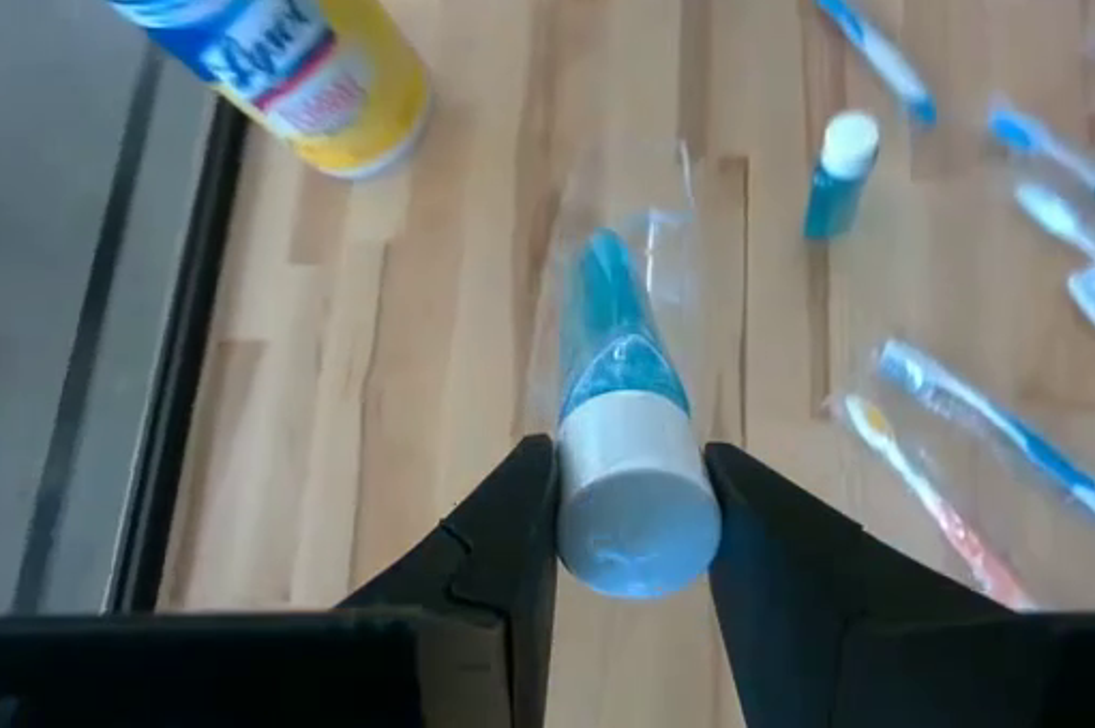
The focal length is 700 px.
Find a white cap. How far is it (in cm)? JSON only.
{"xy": [637, 504], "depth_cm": 8.9}
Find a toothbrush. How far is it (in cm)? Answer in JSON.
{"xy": [909, 367], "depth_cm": 37.6}
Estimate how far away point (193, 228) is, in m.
0.49
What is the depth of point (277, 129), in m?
0.42
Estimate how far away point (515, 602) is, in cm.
6.4
